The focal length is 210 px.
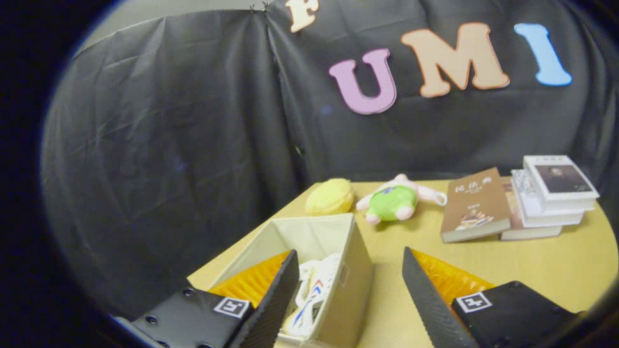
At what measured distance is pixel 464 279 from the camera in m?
0.08

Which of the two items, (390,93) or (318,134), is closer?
(390,93)

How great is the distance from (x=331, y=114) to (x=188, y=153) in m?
0.72

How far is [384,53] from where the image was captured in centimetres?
71.4

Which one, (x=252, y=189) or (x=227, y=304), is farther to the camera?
(x=252, y=189)

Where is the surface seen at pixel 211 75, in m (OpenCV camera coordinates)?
(-0.505, -0.532, 0.833)

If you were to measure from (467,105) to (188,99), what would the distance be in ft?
3.84

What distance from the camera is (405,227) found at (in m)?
0.50

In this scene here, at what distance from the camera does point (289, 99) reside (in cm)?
109.6

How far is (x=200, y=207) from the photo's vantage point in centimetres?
82.2

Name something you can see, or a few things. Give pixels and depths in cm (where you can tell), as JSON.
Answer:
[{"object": "brown book", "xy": [474, 204], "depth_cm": 38.1}, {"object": "beige fabric storage box", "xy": [352, 281], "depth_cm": 27.3}, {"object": "green-and-pink plush toy", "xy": [395, 200], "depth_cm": 49.6}, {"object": "white shoe", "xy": [315, 295]}, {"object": "yellow plush", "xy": [329, 196], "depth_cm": 65.7}]

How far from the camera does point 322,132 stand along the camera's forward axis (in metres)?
1.10

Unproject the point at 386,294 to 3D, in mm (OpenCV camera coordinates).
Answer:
(133, 267, 320)

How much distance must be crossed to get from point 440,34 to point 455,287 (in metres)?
0.92

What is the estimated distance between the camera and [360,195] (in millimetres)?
790

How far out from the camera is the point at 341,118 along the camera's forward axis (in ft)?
3.28

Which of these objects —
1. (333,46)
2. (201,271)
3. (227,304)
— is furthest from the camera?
(333,46)

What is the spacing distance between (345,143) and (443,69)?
0.63 m
